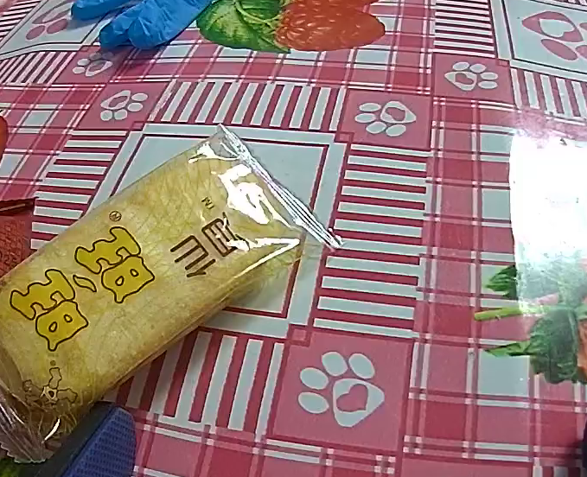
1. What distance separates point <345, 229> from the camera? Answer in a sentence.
I'd estimate 5.7 in.
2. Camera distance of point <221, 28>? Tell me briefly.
Depth: 8.6 in.
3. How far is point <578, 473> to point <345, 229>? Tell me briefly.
About 3.4 in, straight-line.
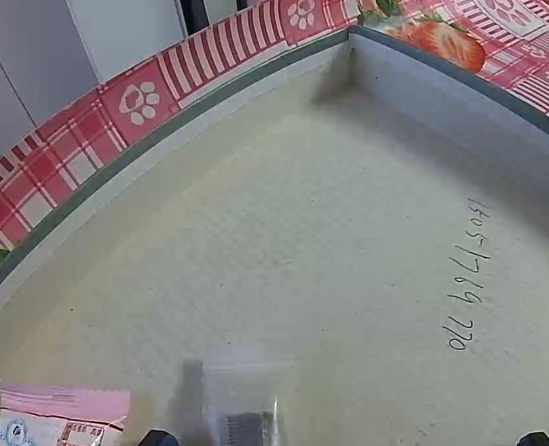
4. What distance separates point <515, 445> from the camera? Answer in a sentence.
I'd estimate 3.5 in.
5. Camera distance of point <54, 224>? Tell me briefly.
Depth: 5.1 in.
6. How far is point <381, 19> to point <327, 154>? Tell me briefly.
About 4.5 in, straight-line.
